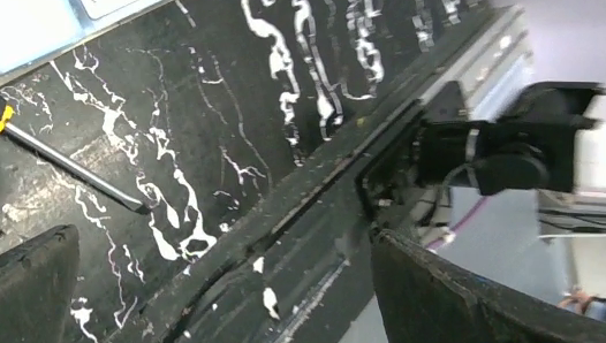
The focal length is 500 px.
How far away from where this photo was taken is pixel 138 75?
0.933 feet

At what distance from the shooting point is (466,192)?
0.59m

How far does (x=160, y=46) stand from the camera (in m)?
0.30

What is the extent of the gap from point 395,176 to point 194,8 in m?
0.25

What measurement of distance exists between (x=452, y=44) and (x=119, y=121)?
40.3cm

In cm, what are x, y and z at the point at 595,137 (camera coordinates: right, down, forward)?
(20.4, -2.4, 38.3)

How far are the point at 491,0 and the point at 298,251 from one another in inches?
16.49

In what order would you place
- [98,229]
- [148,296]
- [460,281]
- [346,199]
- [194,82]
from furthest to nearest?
[346,199] → [194,82] → [148,296] → [98,229] → [460,281]

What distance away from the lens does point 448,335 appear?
102mm

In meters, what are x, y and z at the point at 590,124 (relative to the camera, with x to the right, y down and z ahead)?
(0.203, -0.033, 0.387)

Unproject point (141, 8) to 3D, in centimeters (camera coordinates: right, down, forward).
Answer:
(-9.0, -9.0, 26.7)

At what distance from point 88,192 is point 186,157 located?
0.227ft

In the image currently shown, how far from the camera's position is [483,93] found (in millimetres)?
620

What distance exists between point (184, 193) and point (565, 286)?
2.480 feet

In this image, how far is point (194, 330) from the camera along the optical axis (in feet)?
1.06

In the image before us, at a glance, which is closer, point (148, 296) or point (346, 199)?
point (148, 296)

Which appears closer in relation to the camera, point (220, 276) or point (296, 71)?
point (220, 276)

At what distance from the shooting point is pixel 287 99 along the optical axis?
1.240 feet

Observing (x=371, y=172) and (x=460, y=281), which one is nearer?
(x=460, y=281)

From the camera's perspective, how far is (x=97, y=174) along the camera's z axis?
10.38 inches

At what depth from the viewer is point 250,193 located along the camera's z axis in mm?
354

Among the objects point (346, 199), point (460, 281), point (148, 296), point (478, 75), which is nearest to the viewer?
point (460, 281)

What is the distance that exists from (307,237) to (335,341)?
0.321ft
